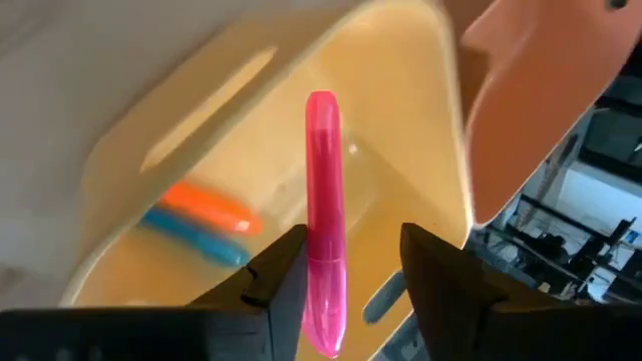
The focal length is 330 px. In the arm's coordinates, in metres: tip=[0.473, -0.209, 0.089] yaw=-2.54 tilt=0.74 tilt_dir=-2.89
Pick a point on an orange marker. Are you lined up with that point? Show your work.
Orange marker: pixel (206, 209)
Where the gripper would land, going straight down: (233, 144)
Gap right in the image ≈ -0.022 m
Gap up in the image ≈ -0.027 m
Image right, in the arm's axes = (cos(yaw), sin(yaw)) = (cos(-2.54), sin(-2.54)) = (-0.824, -0.566)
Image up, in the arm's axes = (-sin(yaw), cos(yaw)) = (0.566, -0.824)
Move = gap right × image right + gap up × image up = -0.022 × (-0.824, -0.566) + (-0.027) × (0.566, -0.824) = (0.003, 0.035) m
New position = tip + move = (0.473, -0.209) + (0.003, 0.035) = (0.476, -0.174) m
Distance to move = √(0.003² + 0.035²) = 0.035 m
Lined up (within 0.02 m)? 0.035 ≥ 0.02, so no
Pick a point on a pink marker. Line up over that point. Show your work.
Pink marker: pixel (322, 221)
Where the gripper would land, going straight down: (233, 144)
Gap right in the image ≈ -0.011 m, ignoring height (the point only appears right of the landing spot because of the viewpoint)
Gap up in the image ≈ 0.010 m, ignoring height (the point only appears below the landing spot because of the viewpoint)
Image right, in the arm's axes = (cos(yaw), sin(yaw)) = (cos(-2.54), sin(-2.54)) = (-0.824, -0.566)
Image up, in the arm's axes = (-sin(yaw), cos(yaw)) = (0.566, -0.824)
Move = gap right × image right + gap up × image up = -0.011 × (-0.824, -0.566) + 0.010 × (0.566, -0.824) = (0.015, -0.002) m
New position = tip + move = (0.473, -0.209) + (0.015, -0.002) = (0.488, -0.211) m
Distance to move = √(0.015² + (-0.002)²) = 0.015 m
Lined up before moving (within 0.02 m)? 0.015 < 0.02, so yes
